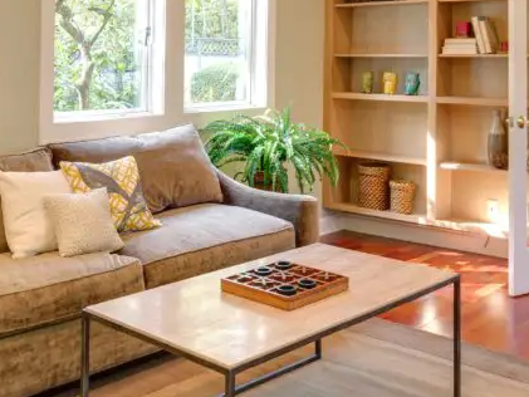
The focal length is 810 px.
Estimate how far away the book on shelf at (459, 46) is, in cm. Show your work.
Opposite edges: (441, 51), (482, 51)
Actual size ≈ 26.6 cm
Size in the image = 482 − 441 = 41 px
Depth = focal length × actual size / size in the image = 810 × 26.6 / 41 = 525.5 cm
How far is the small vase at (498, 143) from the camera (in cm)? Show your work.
Opposite edges: (497, 109), (497, 169)
Actual size ≈ 38.2 cm
Size in the image = 169 − 109 = 60 px
Depth = focal length × actual size / size in the image = 810 × 38.2 / 60 = 515.7 cm
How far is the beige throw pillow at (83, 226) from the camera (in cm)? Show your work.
Opposite edges: (43, 198), (123, 246)
Actual size ≈ 39.3 cm
Size in the image = √((123 − 43)² + (246 − 198)²) = 93 px
Depth = focal length × actual size / size in the image = 810 × 39.3 / 93 = 342.3 cm
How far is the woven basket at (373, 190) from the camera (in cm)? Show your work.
Opposite edges: (374, 165), (374, 210)
Actual size ≈ 33.2 cm
Size in the image = 210 − 165 = 45 px
Depth = focal length × actual size / size in the image = 810 × 33.2 / 45 = 597.6 cm
